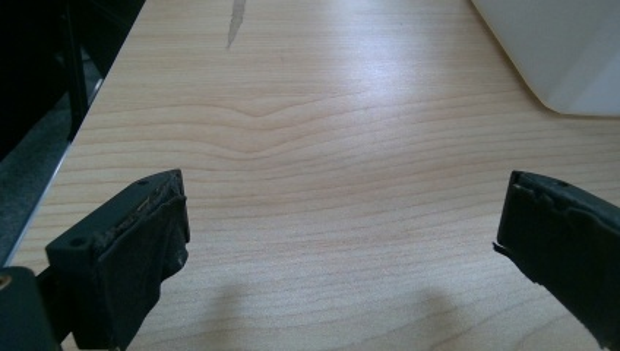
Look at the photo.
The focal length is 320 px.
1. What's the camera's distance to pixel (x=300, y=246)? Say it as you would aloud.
twelve centimetres
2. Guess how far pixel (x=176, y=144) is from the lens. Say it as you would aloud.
sixteen centimetres
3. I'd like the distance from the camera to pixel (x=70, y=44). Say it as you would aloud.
one hundred centimetres
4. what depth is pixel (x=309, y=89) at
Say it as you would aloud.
eighteen centimetres
